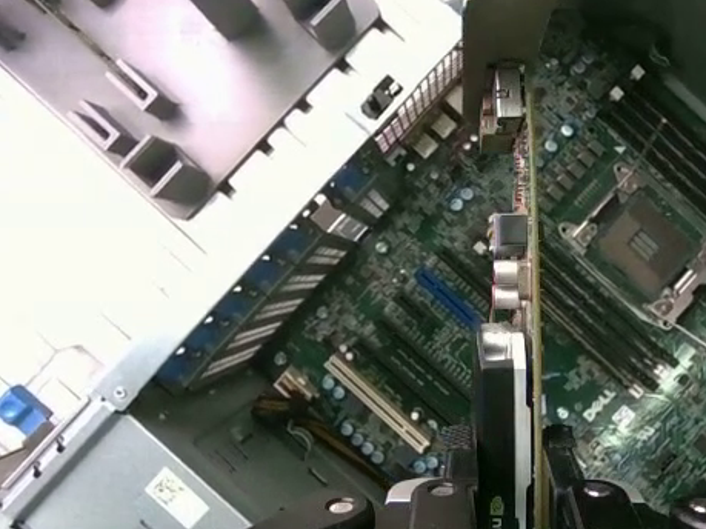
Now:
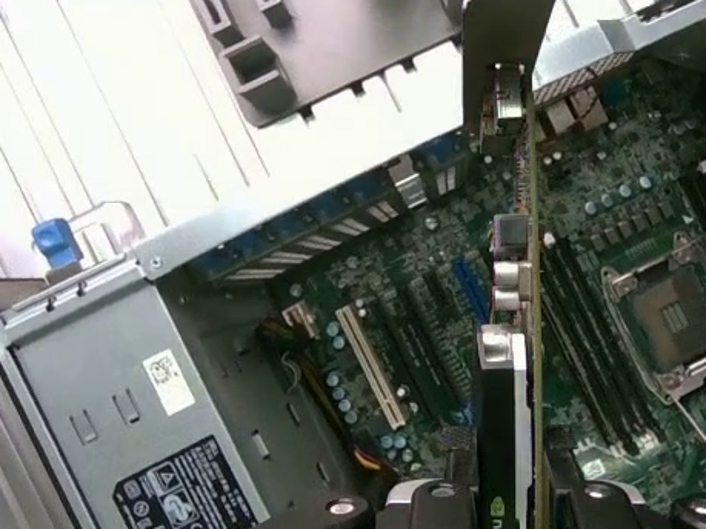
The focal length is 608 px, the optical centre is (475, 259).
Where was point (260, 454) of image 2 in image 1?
out of view
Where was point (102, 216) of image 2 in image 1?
[56, 367]
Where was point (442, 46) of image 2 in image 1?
[328, 76]
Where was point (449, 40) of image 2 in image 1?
[334, 68]
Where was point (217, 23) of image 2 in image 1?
[107, 138]
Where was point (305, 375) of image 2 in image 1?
[318, 435]
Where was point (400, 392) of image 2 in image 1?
[414, 416]
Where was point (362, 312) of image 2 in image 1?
[349, 356]
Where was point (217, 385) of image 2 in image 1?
[227, 481]
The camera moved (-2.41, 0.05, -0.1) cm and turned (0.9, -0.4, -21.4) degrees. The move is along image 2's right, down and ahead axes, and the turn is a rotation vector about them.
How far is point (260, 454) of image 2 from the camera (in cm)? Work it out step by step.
Same point in image 1: out of view, so can't triangulate
Depth ≈ 28.1 cm
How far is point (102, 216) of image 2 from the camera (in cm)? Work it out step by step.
Same point in image 1: (56, 367)
Lens distortion: small
With the camera's turn undone = (56, 367) rotated by (-0.9, 0.4, 21.4) degrees = (50, 217)
Shift in x = 50 - 102 = -52 px
Pixels from centre = 50 - 475 = -425 px
Depth = (focal length · move right - pixels from centre · move ahead) / shift = (608 · (-2.41) - (-425) · (-0.1)) / (-52) = (-1465.28 - 42.5) / (-52) = -1507.78 / (-52) = 29.0 cm
